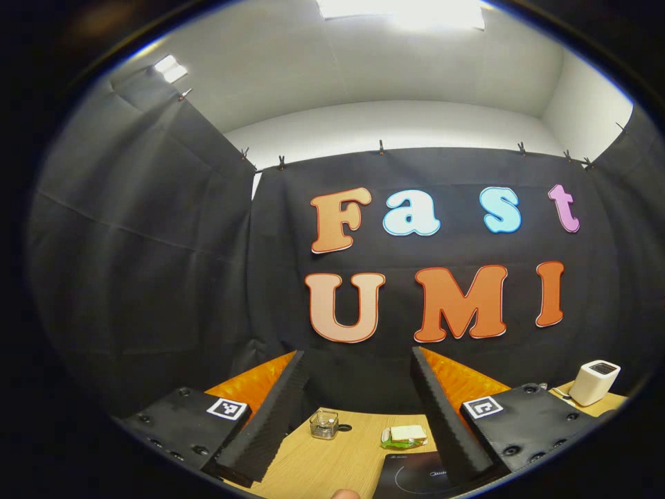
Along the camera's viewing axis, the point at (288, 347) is 0.871 m out.
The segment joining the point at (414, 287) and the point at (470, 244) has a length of 0.283 m.
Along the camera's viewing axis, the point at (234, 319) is 0.812 m out.
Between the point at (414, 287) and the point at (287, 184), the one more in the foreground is the point at (414, 287).
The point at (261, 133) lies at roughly 1.871 m from the camera.
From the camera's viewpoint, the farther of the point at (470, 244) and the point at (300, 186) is the point at (300, 186).
